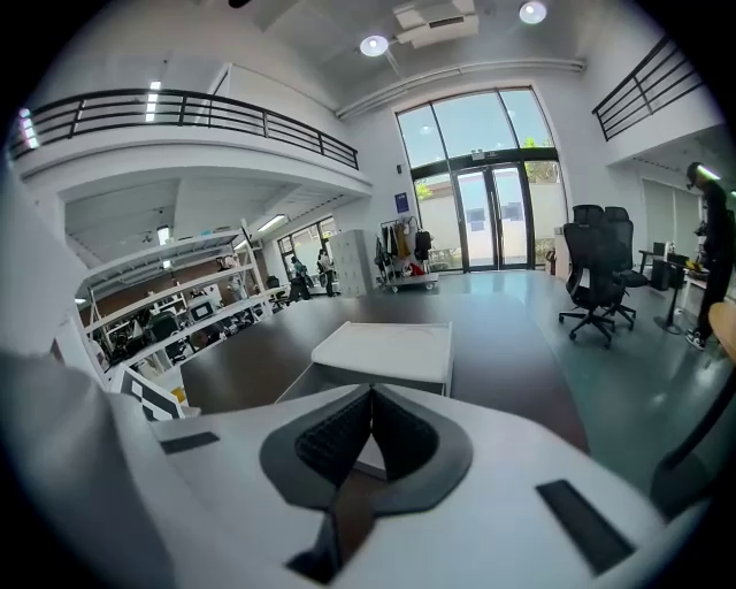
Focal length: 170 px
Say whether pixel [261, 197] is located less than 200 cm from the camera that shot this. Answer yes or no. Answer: no
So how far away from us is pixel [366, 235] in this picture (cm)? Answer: 464.9 cm
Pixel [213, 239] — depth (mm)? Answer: 1547 mm
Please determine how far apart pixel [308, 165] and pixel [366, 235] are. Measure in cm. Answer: 247.6 cm
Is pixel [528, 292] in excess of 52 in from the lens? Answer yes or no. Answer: yes
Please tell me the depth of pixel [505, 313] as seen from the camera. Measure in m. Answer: 0.466 m
